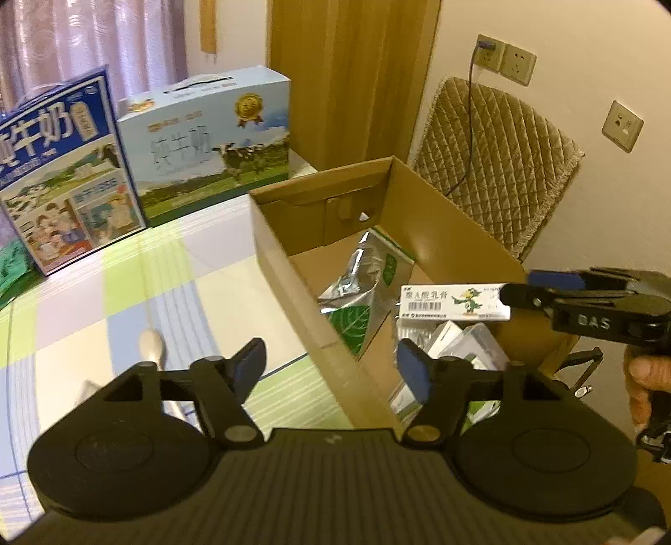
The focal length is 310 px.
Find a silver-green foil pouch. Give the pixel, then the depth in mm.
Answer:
(361, 289), 364 mm

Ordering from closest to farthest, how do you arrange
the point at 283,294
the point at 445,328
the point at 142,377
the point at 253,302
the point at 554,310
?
the point at 142,377 < the point at 554,310 < the point at 445,328 < the point at 283,294 < the point at 253,302

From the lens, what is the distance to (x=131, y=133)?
33.9 cm

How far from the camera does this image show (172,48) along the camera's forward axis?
2.928ft

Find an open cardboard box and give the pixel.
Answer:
[294, 268]

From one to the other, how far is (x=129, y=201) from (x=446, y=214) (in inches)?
18.14

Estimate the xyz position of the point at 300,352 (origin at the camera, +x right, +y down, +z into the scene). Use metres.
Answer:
(-0.038, 0.098, 0.354)

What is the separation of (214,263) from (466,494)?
17.18 inches

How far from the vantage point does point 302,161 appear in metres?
0.622

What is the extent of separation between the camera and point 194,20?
723 millimetres

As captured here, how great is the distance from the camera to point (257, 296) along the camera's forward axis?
39.9 cm

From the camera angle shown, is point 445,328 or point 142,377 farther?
point 445,328

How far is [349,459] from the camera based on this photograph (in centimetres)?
5.3

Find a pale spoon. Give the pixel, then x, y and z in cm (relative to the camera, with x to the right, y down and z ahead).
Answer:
(151, 344), at (-22.0, 9.1, 32.5)

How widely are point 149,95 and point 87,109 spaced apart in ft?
0.394

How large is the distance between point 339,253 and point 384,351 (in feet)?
0.535

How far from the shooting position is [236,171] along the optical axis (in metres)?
0.489

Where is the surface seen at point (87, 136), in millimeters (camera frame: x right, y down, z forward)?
(-332, -179, 295)

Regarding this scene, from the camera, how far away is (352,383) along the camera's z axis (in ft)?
0.781

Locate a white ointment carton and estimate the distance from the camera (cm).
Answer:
(455, 302), 31.8 cm

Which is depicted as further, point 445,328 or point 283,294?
point 283,294
